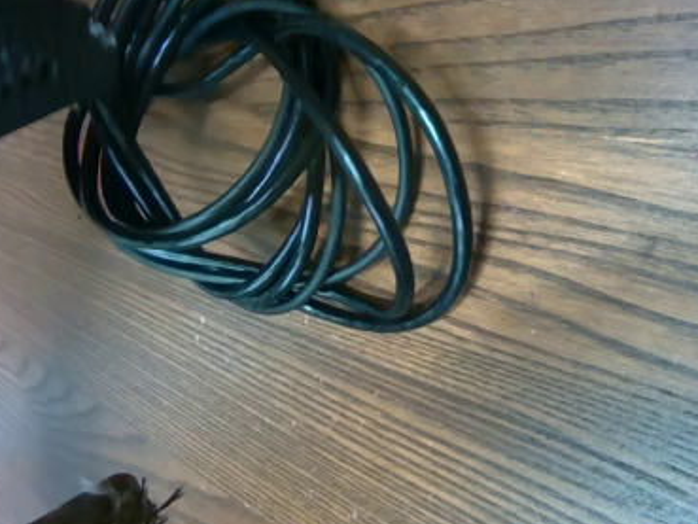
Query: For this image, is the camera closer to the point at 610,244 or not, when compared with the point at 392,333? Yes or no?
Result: Yes.
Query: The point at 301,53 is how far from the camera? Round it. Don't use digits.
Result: Eighteen centimetres.
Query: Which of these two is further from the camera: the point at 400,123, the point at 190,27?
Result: The point at 190,27.
